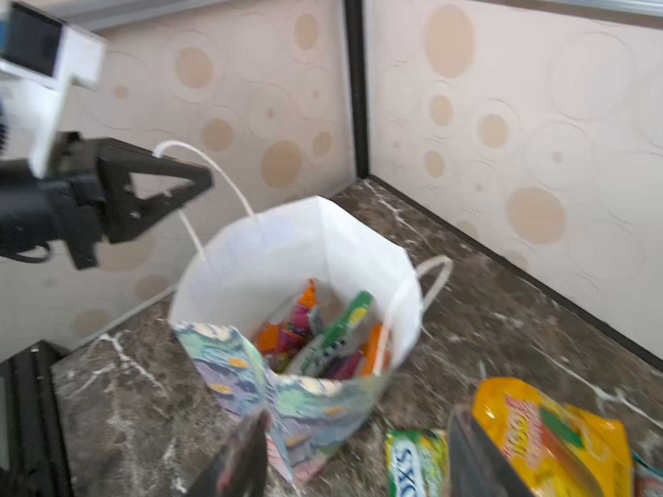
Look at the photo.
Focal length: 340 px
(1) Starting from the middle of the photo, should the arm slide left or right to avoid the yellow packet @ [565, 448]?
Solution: left
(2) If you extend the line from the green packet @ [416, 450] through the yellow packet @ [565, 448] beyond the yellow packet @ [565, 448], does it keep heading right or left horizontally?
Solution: right
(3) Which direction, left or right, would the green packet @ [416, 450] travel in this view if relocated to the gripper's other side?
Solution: left
